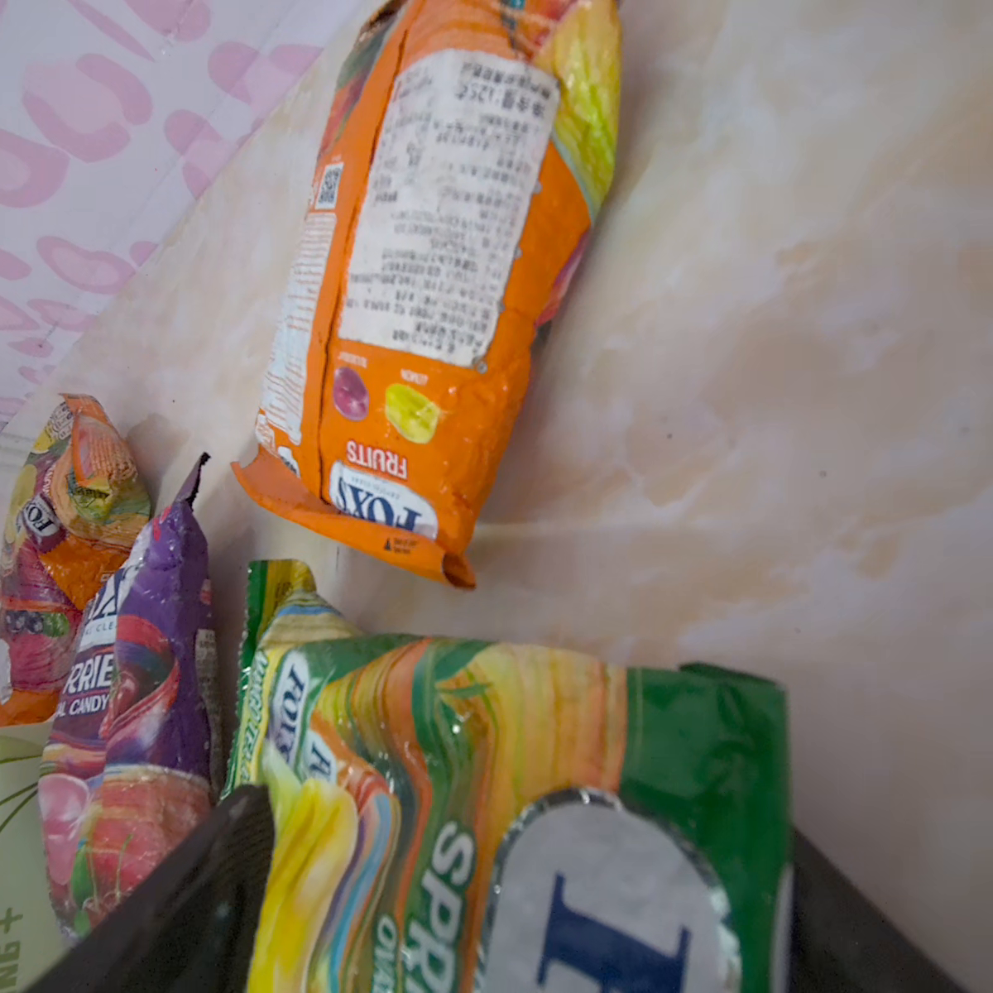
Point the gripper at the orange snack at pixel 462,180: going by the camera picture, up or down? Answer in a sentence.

The gripper should go up.

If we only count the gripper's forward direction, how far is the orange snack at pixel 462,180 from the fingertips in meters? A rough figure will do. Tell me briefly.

Approximately 0.07 metres.

